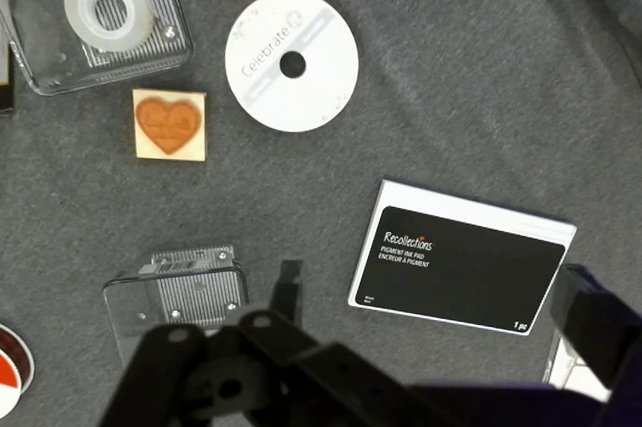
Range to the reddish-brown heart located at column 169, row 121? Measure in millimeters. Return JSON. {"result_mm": 350}
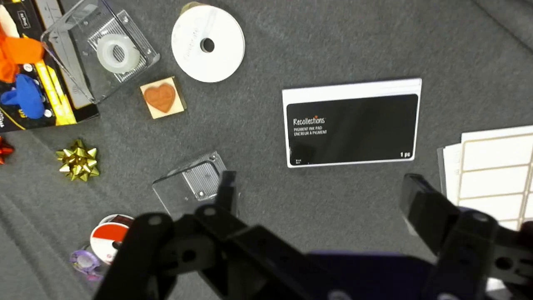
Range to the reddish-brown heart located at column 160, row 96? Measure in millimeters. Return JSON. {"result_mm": 447}
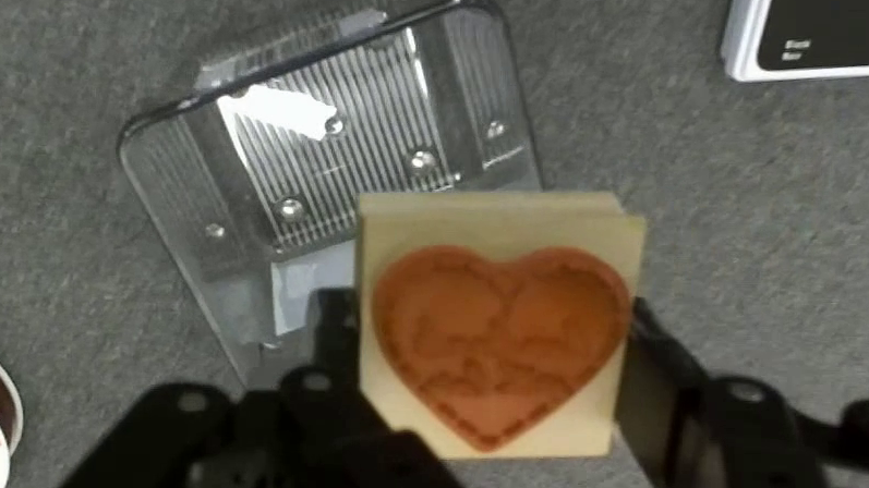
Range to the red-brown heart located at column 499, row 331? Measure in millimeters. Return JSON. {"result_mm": 143}
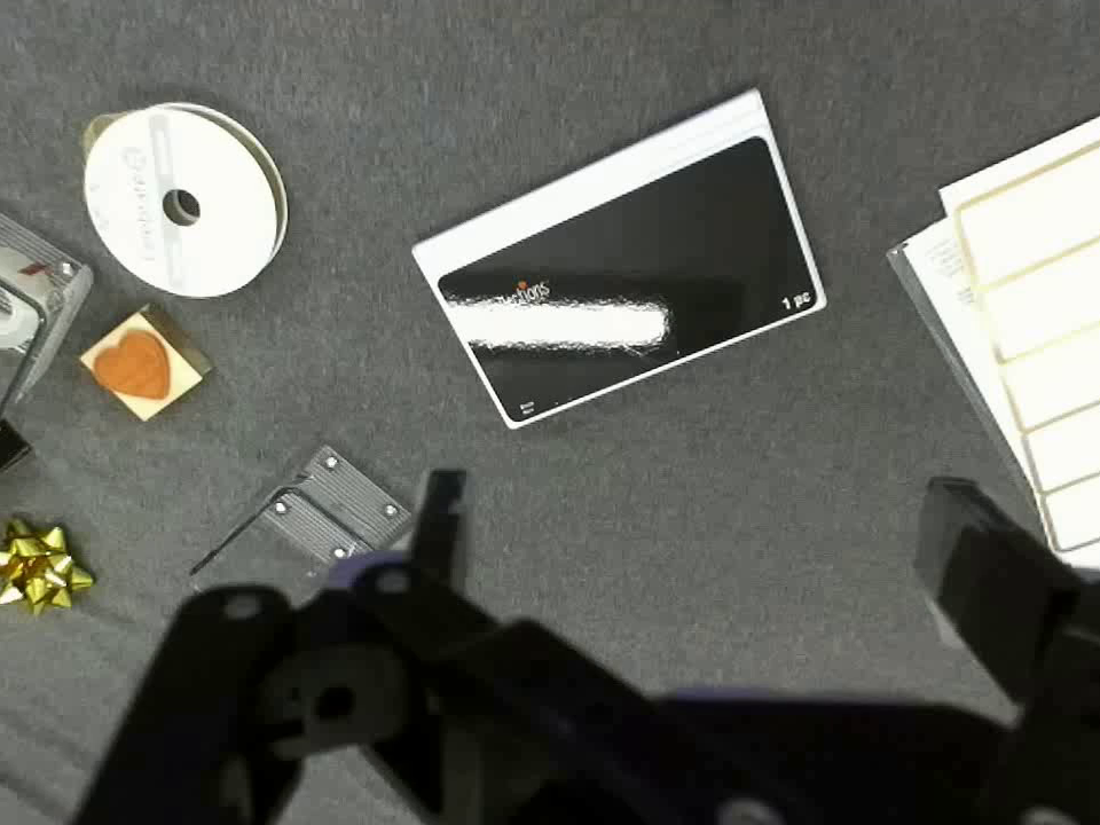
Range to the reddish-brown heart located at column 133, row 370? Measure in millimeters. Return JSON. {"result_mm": 487}
